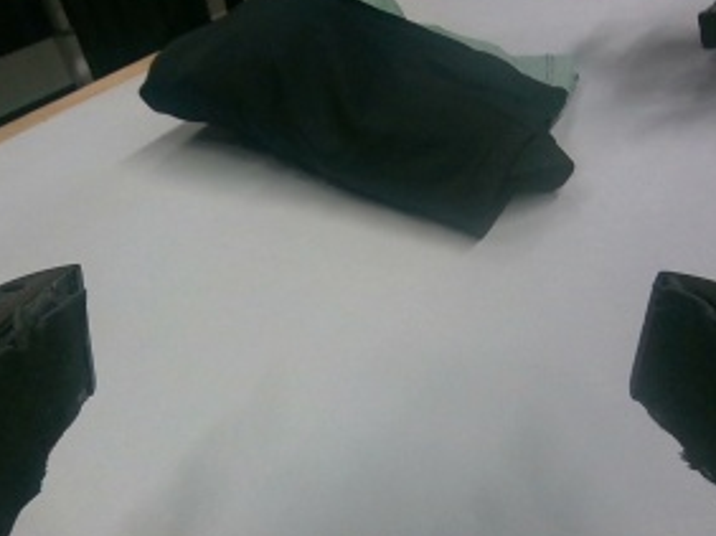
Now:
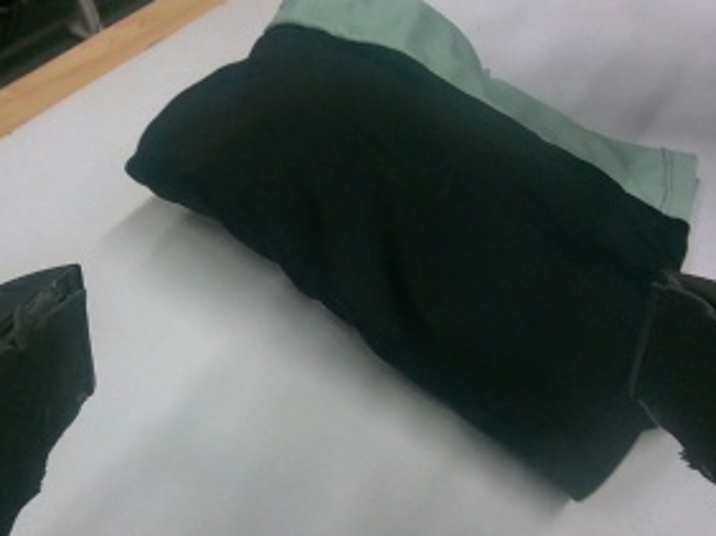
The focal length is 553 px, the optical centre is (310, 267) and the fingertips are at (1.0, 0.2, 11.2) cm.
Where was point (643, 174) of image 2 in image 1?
[531, 66]
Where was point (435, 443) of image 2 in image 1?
[377, 226]
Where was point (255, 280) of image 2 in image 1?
[245, 166]
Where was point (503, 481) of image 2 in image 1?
[428, 238]
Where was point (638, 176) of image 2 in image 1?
[527, 67]
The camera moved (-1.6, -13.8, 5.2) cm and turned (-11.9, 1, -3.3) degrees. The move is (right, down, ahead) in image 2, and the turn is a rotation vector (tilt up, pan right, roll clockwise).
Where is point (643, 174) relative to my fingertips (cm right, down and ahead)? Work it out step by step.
Match in image 1: (531, 66)
Lens distortion: small
With the camera's turn undone = (531, 66) rotated by (11.9, -1, 3.3) degrees = (558, -60)
Disparity in y = -60 - 174 = -234 px
Pixels from centre = -60 - 267 = -327 px
Depth = (focal length * move down - pixels from centre * move ahead) / disparity = (553 * (-13.8) - (-327) * 5.2) / (-234) = (-7631.4 - (-1700.4)) / (-234) = -5931 / (-234) = 25.3 cm
Right of the camera ≈ 15.4 cm
Down from the camera ≈ -4.3 cm
Offset = (right, down, depth) - fingertips = (15.4, -4.3, 25.3) - (1.0, 0.2, 11.2) = (14.4, -4.5, 14.1) cm
Between the fingers? no
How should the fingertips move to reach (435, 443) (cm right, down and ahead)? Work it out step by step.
Match in image 1: (377, 226)
Lens distortion: small
With the camera's turn undone = (377, 226) rotated by (11.9, -1, 3.3) degrees = (375, 111)
Disparity in y = 111 - 443 = -332 px
Pixels from centre = 111 - 267 = -156 px
Depth = (focal length * move down - pixels from centre * move ahead) / disparity = (553 * (-13.8) - (-156) * 5.2) / (-332) = (-7631.4 - (-811.2)) / (-332) = -6820.2 / (-332) = 20.5 cm
Right of the camera = (x - centre x) * depth / focal length = (435 - 310) * 20.5 / 553 = 4.6 cm
Down from the camera = (y - centre y) * depth / focal length = (443 - 267) * 20.5 / 553 = 6.5 cm
Offset = (right, down, depth) - fingertips = (4.6, 6.5, 20.5) - (1.0, 0.2, 11.2) = (3.6, 6.3, 9.3) cm
Between the fingers? no
